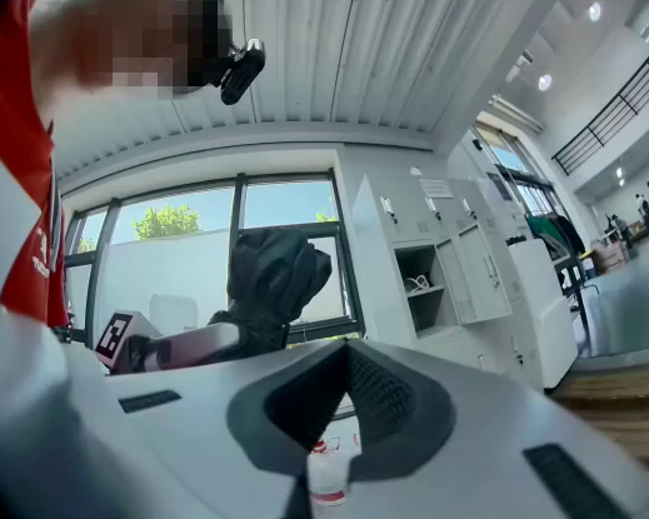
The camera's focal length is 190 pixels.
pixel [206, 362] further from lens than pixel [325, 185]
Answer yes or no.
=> no
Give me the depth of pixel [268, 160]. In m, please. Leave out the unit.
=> 1.64
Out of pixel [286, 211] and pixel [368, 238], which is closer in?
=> pixel [368, 238]
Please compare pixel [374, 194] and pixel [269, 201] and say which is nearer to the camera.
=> pixel [374, 194]
